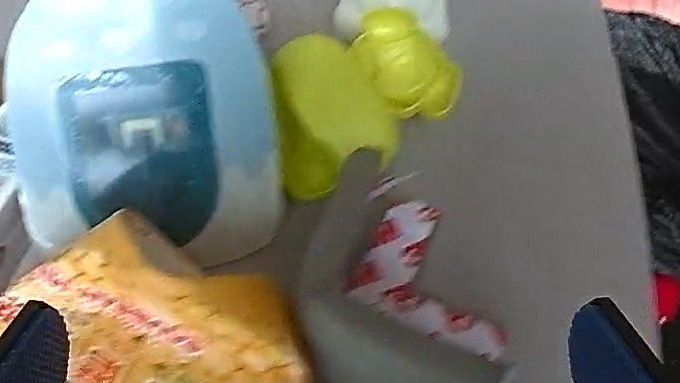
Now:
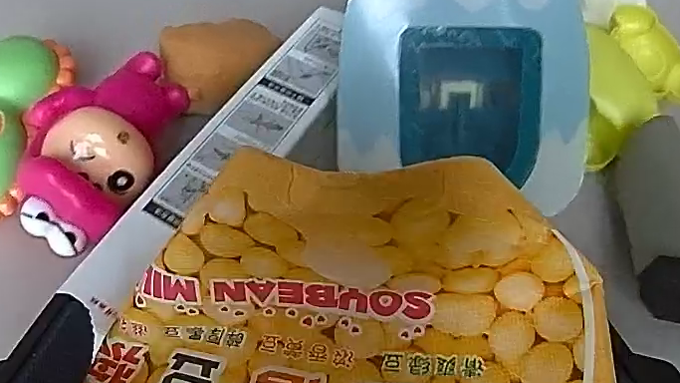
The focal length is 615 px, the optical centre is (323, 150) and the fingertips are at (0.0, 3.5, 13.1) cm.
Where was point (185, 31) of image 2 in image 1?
out of view
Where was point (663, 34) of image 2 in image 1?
[428, 39]
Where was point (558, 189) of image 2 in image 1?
[252, 226]
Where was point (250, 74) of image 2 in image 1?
out of view
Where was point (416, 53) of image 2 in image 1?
[73, 100]
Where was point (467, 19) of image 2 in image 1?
[120, 60]
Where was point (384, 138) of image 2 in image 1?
[57, 186]
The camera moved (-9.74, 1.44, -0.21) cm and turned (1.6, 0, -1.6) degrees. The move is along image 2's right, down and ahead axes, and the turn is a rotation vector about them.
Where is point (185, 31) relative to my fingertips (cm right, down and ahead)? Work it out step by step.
Same point in image 1: out of view, so can't triangulate
Depth by eye ≈ 20.0 cm
Right of the camera ≈ -4.6 cm
Down from the camera ≈ -4.0 cm
From the fingertips = (right, down, depth) − fingertips = (-4.6, -4.0, 20.0) − (0.0, 3.5, 13.1) = (-4.6, -7.5, 6.9) cm
Between the fingers? no
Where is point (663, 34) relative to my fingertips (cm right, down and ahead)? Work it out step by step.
Same point in image 1: (428, 39)
Lens distortion: too large to triangulate
Depth by eye ≈ 21.3 cm
Right of the camera ≈ 13.4 cm
Down from the camera ≈ -4.6 cm
From the fingertips = (right, down, depth) − fingertips = (13.4, -4.6, 21.3) − (0.0, 3.5, 13.1) = (13.4, -8.1, 8.2) cm
Between the fingers? no
